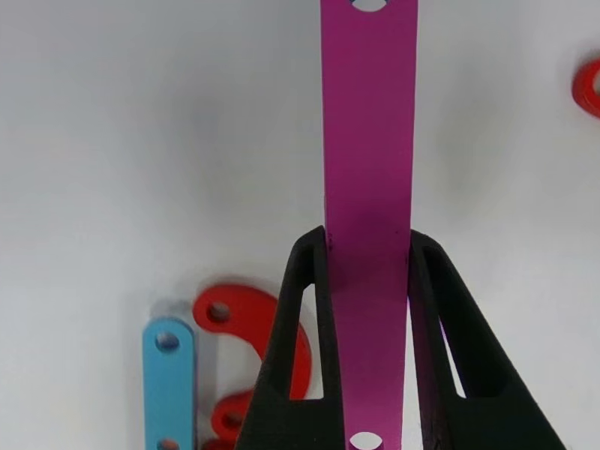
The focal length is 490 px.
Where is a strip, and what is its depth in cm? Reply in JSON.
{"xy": [368, 135], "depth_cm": 11.3}
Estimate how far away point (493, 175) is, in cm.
18.3
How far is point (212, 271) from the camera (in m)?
0.194
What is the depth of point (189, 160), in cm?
18.1
